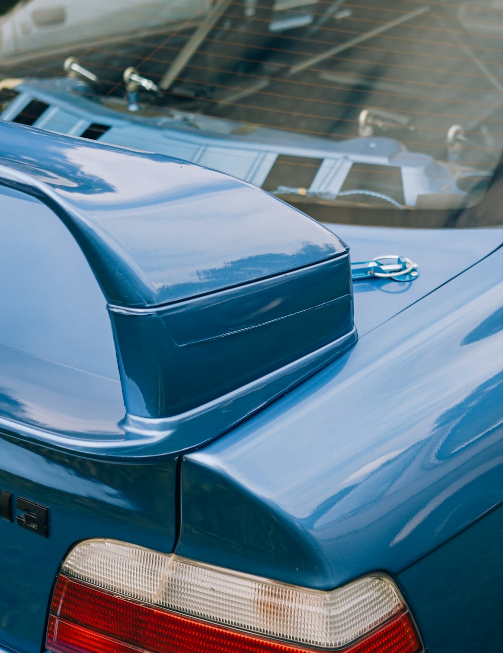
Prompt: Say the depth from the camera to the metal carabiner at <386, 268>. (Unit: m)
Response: 1.34m

